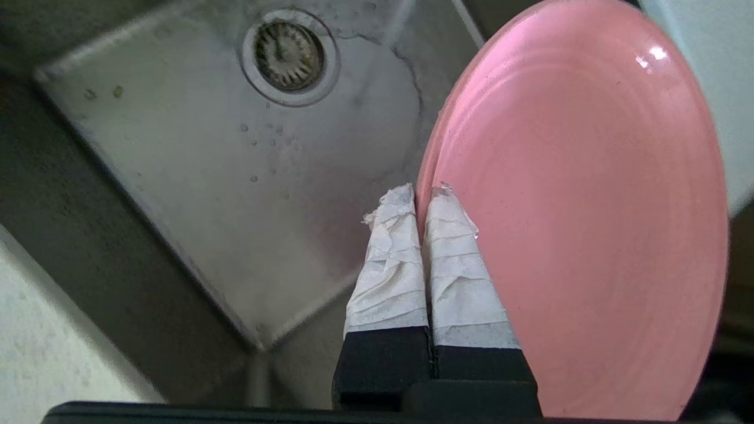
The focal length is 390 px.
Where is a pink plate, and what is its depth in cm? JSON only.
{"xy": [574, 153], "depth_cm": 18.1}
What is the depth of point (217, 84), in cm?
44.5
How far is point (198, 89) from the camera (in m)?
0.439
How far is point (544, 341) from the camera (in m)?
0.179
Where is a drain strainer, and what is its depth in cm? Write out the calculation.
Pixel: (289, 50)
Opposite edges: (256, 88), (326, 28)
Apparent size = sqrt((326 - 256)^2 + (88 - 28)^2) = 92 px
Real size: about 11.7 cm
Distance = focal length * real size / apparent size = 390 * 11.7 / 92 = 49.6 cm
